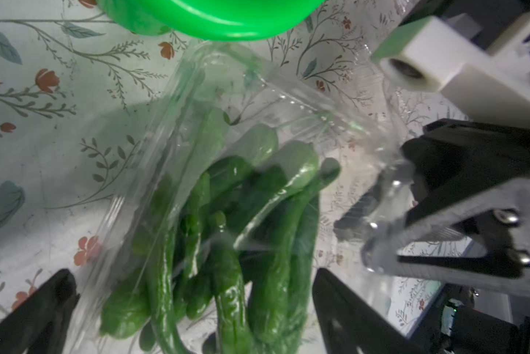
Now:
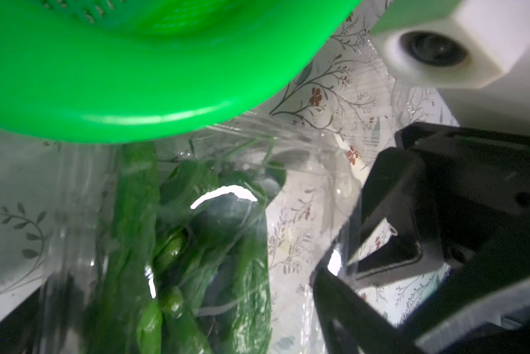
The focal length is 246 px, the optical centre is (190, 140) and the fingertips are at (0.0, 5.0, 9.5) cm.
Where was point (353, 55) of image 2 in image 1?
[352, 57]
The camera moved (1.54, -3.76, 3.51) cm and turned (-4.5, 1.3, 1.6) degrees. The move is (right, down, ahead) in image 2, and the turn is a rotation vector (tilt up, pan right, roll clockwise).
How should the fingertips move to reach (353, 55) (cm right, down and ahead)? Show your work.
Same point in image 1: (352, 57)
Lens distortion: small
With the camera's turn undone = (352, 57) rotated by (4.5, -1.3, -1.6) degrees = (346, 32)
Shift in y = 32 - 55 = -23 px
Pixels from centre = 32 - 140 = -108 px
Depth = (focal length * move down - pixels from centre * move ahead) / shift = (246 * (-3.76) - (-108) * 3.51) / (-23) = (-924.96 - (-379.08)) / (-23) = -545.88 / (-23) = 23.7 cm
Right of the camera: about 15.7 cm
Down from the camera: about -7.7 cm
From the fingertips = (right, down, depth) - fingertips = (15.7, -7.7, 23.7) - (0.0, 5.0, 9.5) = (15.7, -12.7, 14.2) cm
If I closed now, would that point be between the fingertips? no
